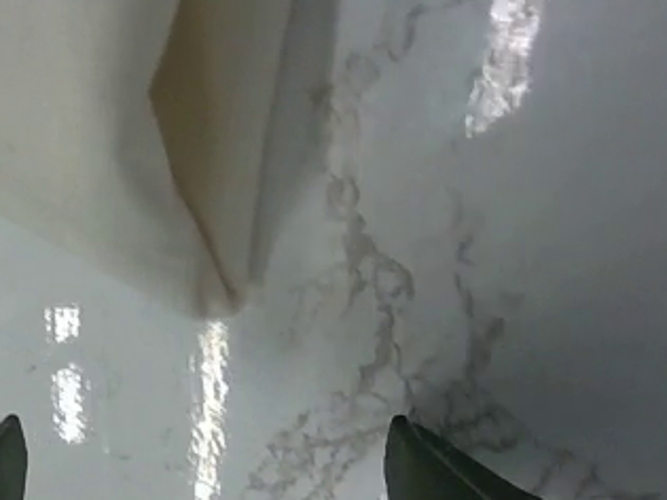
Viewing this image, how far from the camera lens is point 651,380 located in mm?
123

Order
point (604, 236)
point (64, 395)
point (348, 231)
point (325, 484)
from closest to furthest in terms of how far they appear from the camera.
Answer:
point (604, 236)
point (348, 231)
point (325, 484)
point (64, 395)

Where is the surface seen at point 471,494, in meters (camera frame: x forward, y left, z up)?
(0.107, -0.018, -0.032)

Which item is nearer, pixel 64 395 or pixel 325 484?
pixel 325 484

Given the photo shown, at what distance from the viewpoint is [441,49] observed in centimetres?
12.4

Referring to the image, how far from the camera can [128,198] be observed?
5.50 inches

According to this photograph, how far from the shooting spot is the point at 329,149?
14.0 centimetres

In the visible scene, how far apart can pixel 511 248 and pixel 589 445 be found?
3.4 centimetres

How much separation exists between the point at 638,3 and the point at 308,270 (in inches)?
2.66

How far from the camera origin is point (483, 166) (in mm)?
126

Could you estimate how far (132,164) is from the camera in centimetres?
13.8

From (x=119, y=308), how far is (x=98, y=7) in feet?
0.253

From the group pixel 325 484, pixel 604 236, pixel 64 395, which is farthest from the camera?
pixel 64 395

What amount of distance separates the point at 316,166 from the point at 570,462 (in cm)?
6.3

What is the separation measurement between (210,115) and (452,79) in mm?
45

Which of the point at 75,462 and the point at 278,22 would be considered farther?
the point at 75,462

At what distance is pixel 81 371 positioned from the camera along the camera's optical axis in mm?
203

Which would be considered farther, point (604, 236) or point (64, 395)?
point (64, 395)

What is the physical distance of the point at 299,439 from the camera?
0.168m

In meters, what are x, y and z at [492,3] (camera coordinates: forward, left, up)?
(0.118, -0.021, 0.033)

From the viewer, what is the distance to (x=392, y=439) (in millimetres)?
150

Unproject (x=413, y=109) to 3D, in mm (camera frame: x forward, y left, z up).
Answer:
(129, -12, 21)

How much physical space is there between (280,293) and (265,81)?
3.9 cm
